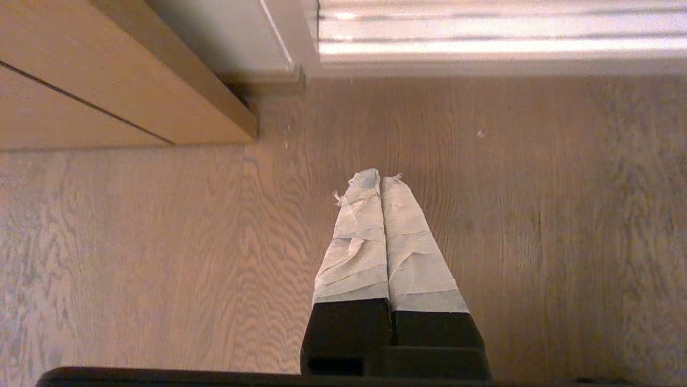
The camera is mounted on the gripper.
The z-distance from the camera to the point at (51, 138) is 57 cm.
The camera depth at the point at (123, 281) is 62 cm.
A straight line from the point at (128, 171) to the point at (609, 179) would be 85 cm long.
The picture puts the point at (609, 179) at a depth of 59 cm.
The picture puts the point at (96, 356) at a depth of 61 cm.
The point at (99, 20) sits 27 cm from the camera.
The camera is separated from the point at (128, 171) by 64 cm.
